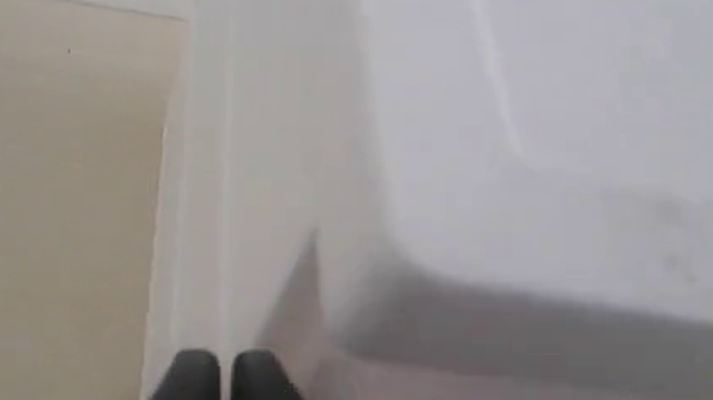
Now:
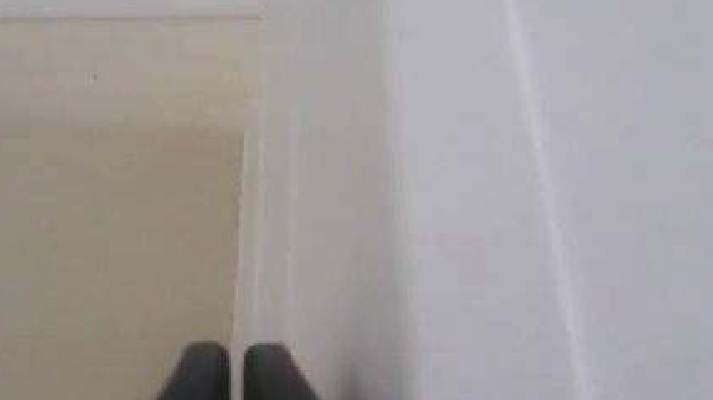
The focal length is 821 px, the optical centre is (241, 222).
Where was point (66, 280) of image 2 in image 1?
[9, 224]
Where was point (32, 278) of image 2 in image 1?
out of view
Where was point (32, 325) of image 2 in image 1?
out of view
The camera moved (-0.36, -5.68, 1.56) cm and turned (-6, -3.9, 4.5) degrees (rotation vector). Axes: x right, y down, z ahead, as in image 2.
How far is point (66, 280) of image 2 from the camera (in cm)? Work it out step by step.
Match in image 1: (9, 224)
Lens distortion: small
Corrected for the turn = (9, 224) rotated by (6, 3.9, -4.5) degrees = (65, 154)
Shift in y = 154 − 280 = -126 px
Pixels from centre = 154 − 222 = -68 px
Depth = (focal length × move down − pixels from centre × move ahead) ÷ shift = (821 × (-5.68) − (-68) × 1.56) ÷ (-126) = (-4663.28 − (-106.08)) ÷ (-126) = -4557.2 ÷ (-126) = 36.2 cm
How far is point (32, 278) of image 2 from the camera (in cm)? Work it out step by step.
Match in image 1: out of view, so can't triangulate
Depth by eye ≈ 36.1 cm
